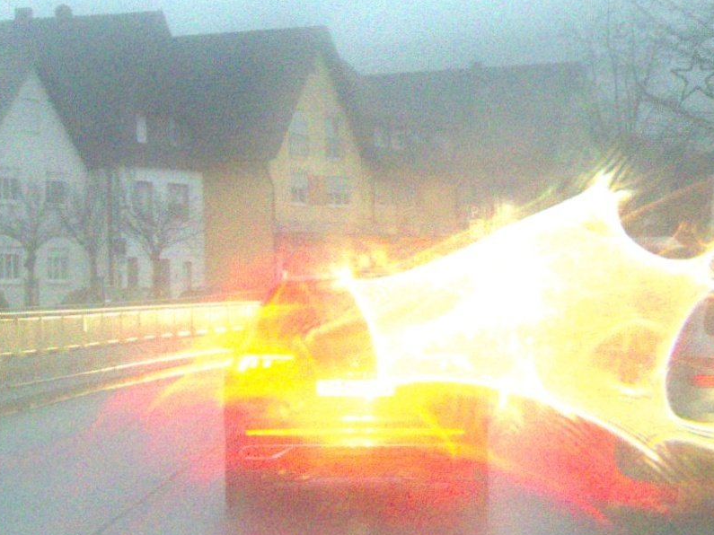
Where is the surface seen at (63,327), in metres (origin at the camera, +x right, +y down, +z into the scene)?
(-4.38, 0.88, 45.82)

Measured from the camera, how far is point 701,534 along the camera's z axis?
2010 centimetres

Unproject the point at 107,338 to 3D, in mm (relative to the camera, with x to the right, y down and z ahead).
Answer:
(-4054, 1147, 49937)

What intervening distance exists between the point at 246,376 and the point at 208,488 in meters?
0.77

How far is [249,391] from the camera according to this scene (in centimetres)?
2002

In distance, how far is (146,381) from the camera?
1986cm

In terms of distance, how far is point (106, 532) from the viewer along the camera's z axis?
1901cm

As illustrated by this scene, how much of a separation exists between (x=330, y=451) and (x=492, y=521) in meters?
1.14

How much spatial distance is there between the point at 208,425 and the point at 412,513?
1.44 m

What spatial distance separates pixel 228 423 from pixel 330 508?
2.83 feet

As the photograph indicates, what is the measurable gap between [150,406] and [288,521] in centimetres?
120

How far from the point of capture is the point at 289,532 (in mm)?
19926

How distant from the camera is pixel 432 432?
19.9m

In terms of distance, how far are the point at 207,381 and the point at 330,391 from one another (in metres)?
0.80

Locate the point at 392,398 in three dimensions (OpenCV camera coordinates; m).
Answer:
(0.23, 0.84, 20.00)

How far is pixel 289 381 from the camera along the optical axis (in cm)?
2001

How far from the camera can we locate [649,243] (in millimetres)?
44434

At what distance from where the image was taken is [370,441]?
1994cm
